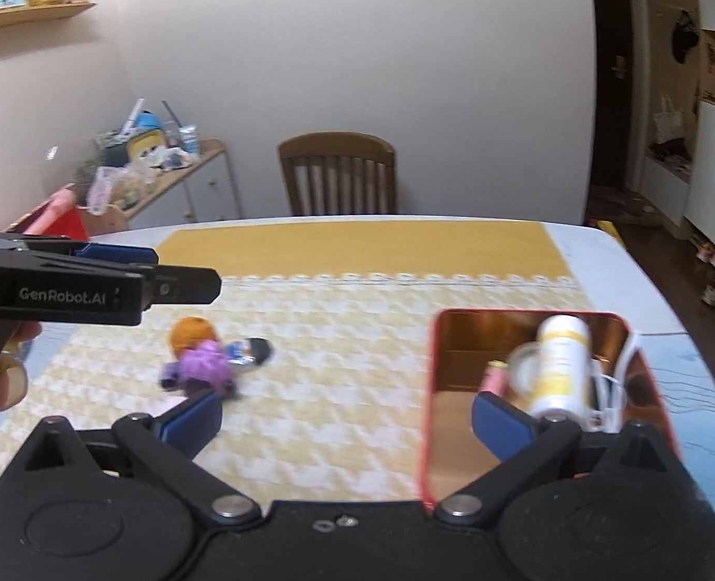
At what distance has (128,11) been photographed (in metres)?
0.959

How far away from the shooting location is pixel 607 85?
2123mm

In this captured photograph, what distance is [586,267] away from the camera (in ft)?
1.552

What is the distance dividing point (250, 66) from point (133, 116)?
0.433 m

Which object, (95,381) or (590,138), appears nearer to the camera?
(95,381)

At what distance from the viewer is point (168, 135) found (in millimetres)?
1118

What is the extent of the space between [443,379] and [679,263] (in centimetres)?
230.9

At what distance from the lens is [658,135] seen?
2.056 m

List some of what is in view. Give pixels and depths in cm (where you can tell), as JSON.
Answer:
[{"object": "wooden chair", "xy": [338, 173], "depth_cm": 124.1}, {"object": "red tin box", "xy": [430, 391]}, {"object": "purple toy", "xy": [203, 365], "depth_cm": 32.9}, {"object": "pink tube", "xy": [491, 381], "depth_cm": 30.7}, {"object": "cluttered side cabinet", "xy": [169, 178], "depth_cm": 100.8}, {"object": "orange ball", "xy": [193, 333], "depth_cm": 36.6}]

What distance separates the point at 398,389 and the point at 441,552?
0.303m

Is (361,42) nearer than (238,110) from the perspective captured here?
Yes

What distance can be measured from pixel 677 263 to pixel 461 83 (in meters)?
1.779

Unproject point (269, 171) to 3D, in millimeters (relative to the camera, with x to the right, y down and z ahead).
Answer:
(-312, -426, 1319)

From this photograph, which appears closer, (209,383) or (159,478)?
(159,478)

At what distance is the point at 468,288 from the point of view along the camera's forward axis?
17.93 inches

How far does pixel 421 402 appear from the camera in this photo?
32.7cm

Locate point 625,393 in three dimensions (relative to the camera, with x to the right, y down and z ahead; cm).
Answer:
(24.0, 8.9, 27.7)

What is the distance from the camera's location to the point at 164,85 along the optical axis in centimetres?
114.3
